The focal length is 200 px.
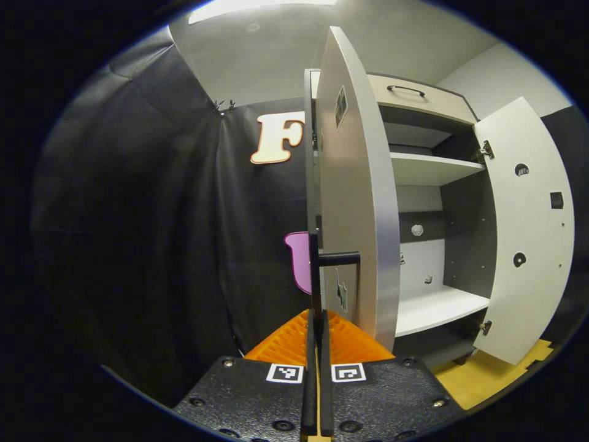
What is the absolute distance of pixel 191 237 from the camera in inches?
24.31

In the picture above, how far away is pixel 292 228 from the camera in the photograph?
0.751 metres

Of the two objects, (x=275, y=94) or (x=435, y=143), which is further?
(x=275, y=94)

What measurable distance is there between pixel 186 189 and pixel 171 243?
0.216 m

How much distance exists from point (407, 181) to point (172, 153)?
75.8 cm

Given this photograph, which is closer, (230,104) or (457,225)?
(457,225)

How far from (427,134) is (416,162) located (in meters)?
0.253

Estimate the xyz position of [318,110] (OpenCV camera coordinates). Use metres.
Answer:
(0.039, -0.242, 0.323)

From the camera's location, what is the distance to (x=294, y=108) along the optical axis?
0.790 m

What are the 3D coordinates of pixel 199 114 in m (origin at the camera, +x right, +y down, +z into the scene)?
(-0.397, -0.479, 0.613)

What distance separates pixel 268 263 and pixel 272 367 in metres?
0.712

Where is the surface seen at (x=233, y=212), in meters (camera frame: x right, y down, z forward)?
(-0.252, -0.039, 0.780)

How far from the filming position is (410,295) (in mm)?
551

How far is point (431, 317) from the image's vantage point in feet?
1.154

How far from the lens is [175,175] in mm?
527

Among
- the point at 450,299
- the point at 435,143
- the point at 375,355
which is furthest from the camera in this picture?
the point at 435,143

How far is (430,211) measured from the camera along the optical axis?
0.589 metres

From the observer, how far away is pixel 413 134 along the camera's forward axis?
1.600 ft

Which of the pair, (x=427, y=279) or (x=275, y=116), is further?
(x=275, y=116)

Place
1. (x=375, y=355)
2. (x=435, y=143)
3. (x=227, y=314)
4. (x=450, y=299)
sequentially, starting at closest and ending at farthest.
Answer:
(x=375, y=355) → (x=450, y=299) → (x=435, y=143) → (x=227, y=314)

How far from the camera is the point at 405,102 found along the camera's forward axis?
33.6 cm

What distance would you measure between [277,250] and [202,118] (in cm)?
69.4

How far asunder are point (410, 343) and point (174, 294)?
0.781m
